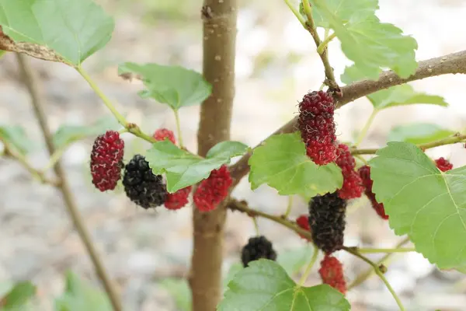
> Measure the straight-line distance from the black mulberry at pixel (328, 221) to the red mulberry at pixel (318, 127). Answer in inches. Leave out the unit.
1.9
> Tell me the distance from the camera to the red mulberry at pixel (318, 127). Answer in inches. Leave out the unit.
10.5
> Check which of point (335, 1) and point (231, 203) is farther from the camera.
point (231, 203)
